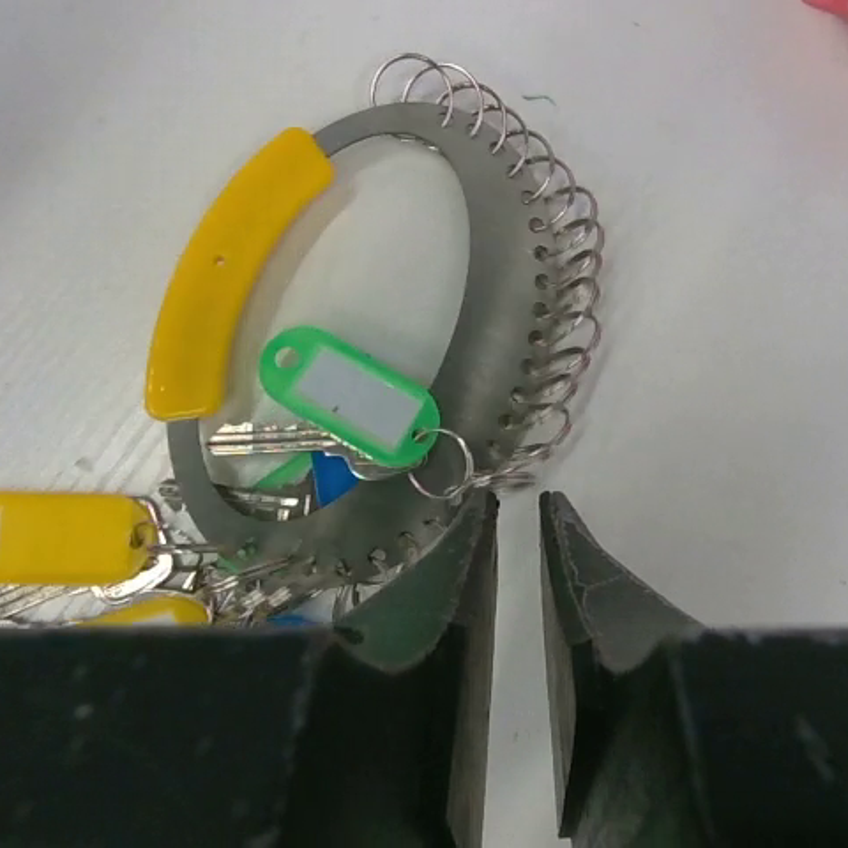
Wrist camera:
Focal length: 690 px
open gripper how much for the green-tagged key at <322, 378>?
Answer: 0.022m
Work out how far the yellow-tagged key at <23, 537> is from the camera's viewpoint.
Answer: 0.162m
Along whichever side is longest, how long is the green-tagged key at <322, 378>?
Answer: 0.049m
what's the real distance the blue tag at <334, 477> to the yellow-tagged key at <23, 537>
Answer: 0.073m
